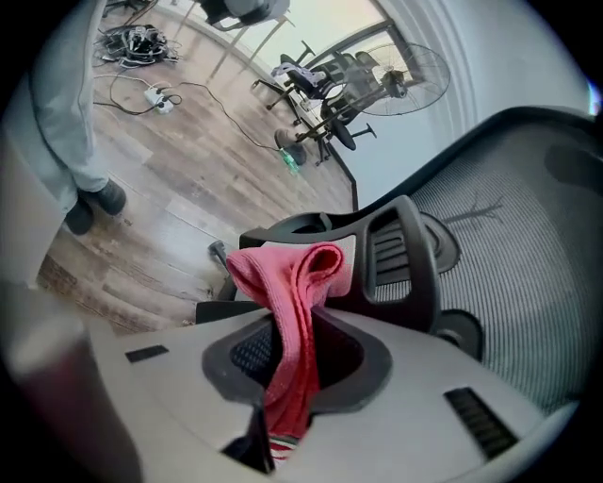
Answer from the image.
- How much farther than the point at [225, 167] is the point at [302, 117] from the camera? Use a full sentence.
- The distance from the camera to the point at [302, 117] minus the distance to the point at [225, 167] comes out to 84.5 cm.
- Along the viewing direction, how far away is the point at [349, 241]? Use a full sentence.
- The estimated depth of the point at [349, 241] from the camera is 13.5 cm.
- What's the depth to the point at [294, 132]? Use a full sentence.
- The range from the camera to the point at [294, 132] is 139.4 cm.
